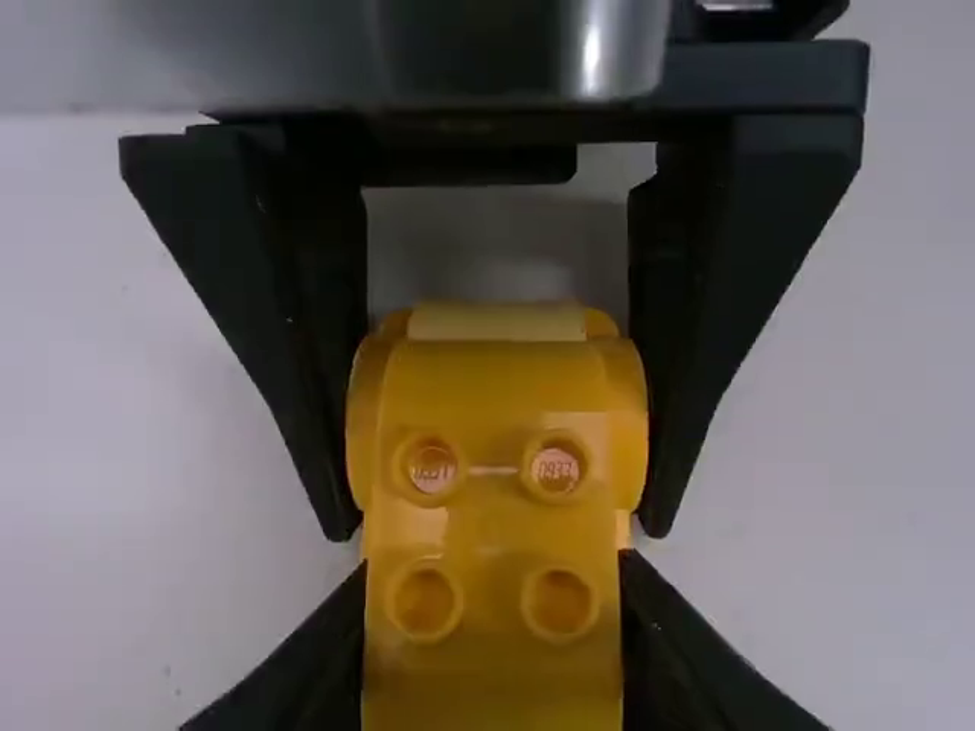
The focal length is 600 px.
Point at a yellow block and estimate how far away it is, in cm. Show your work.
Pixel: (495, 440)
Edges: (364, 517), (626, 517)
Size in pixels = 626 - 364 = 262 px
True size ≈ 3.9 cm
Distance from the camera = focal length * true size / size in pixels = 600 * 3.9 / 262 = 8.9 cm
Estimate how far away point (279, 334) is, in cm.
9.3
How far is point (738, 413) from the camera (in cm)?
14.2
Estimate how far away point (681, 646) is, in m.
0.06
